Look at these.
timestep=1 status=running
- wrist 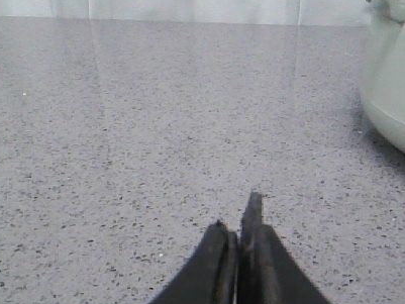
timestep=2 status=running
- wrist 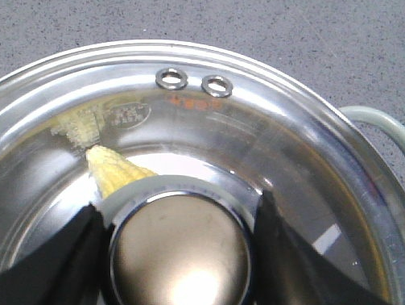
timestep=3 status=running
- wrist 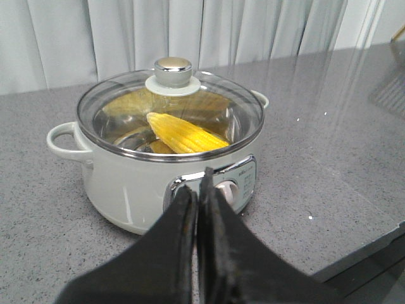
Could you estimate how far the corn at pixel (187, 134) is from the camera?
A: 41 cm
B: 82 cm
A: 41 cm
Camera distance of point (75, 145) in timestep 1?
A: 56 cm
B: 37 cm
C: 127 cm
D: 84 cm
B: 37 cm
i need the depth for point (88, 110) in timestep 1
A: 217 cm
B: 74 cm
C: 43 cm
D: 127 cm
C: 43 cm
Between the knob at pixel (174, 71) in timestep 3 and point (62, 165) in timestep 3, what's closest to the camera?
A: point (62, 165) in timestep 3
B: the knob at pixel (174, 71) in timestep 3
B: the knob at pixel (174, 71) in timestep 3
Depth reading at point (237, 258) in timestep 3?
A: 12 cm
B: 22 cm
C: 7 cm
C: 7 cm
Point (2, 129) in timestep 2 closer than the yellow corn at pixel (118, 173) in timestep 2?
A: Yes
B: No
A: Yes
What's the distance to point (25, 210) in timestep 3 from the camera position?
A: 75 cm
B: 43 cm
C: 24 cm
B: 43 cm
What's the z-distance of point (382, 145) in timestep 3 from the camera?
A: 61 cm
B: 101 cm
A: 61 cm
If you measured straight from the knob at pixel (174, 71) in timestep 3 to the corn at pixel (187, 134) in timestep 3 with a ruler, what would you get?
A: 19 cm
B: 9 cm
B: 9 cm
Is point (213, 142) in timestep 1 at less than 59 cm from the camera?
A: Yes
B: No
A: Yes
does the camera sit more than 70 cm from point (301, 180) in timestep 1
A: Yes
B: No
B: No
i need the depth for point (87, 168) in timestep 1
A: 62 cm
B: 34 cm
B: 34 cm
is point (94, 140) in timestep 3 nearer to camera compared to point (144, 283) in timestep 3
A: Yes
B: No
B: No
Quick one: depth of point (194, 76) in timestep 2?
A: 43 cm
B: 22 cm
B: 22 cm
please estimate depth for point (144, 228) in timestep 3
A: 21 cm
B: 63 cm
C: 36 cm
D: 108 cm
C: 36 cm
